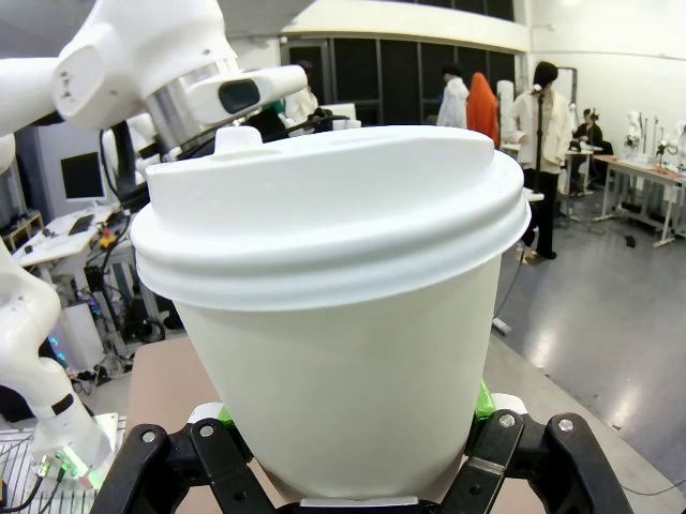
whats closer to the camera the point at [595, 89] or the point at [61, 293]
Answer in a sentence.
The point at [61, 293] is closer.

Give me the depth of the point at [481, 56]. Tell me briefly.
About 5.98 metres.

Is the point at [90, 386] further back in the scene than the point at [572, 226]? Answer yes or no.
No.

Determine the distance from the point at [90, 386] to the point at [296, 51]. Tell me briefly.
Approximately 5.42 metres.

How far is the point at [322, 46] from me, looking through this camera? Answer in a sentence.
I'd estimate 5.46 metres.

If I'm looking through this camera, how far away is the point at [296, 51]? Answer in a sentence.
I'd estimate 5.40 metres.

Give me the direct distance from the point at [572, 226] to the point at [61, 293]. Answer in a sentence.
The distance is about 4.58 metres.

